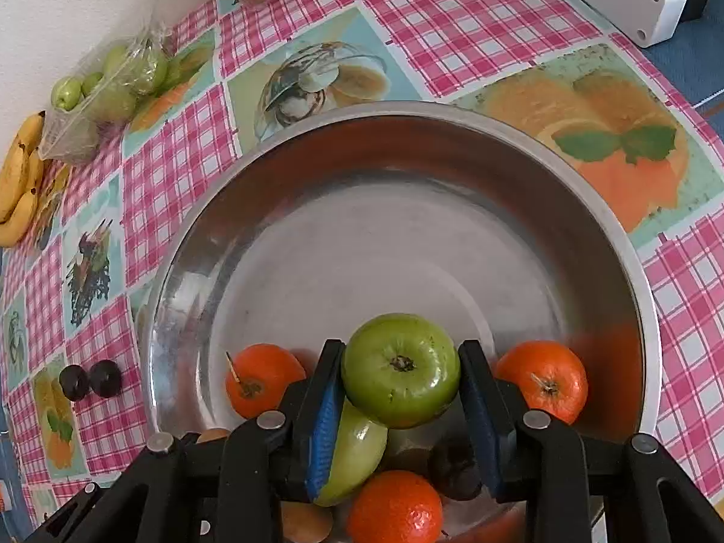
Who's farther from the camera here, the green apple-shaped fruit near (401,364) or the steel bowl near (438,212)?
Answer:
the steel bowl
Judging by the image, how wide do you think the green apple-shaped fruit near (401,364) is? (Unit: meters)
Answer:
0.03 m
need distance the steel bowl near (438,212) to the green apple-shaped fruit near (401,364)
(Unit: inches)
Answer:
3 in
